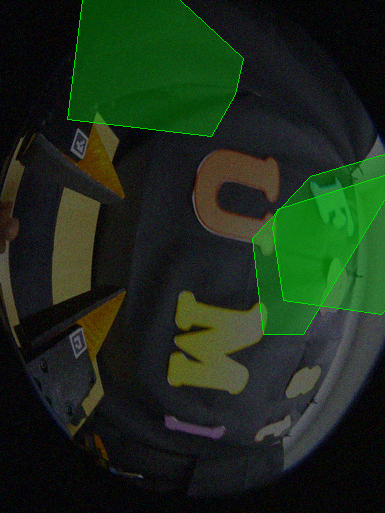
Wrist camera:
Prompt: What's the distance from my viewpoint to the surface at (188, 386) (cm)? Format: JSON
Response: {"value_cm": 45.5}

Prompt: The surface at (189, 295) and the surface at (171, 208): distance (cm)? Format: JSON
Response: {"value_cm": 23.9}

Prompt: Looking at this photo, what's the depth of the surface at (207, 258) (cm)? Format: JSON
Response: {"value_cm": 44.8}

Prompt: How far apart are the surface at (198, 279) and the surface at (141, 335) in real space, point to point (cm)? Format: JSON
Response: {"value_cm": 25.8}

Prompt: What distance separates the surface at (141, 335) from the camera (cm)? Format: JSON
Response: {"value_cm": 44.9}

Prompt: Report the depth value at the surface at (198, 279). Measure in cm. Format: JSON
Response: {"value_cm": 44.8}

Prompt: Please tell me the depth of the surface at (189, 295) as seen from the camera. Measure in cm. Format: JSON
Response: {"value_cm": 44.7}

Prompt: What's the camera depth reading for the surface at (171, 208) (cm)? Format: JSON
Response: {"value_cm": 44.1}

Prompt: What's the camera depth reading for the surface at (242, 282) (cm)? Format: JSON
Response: {"value_cm": 45.3}

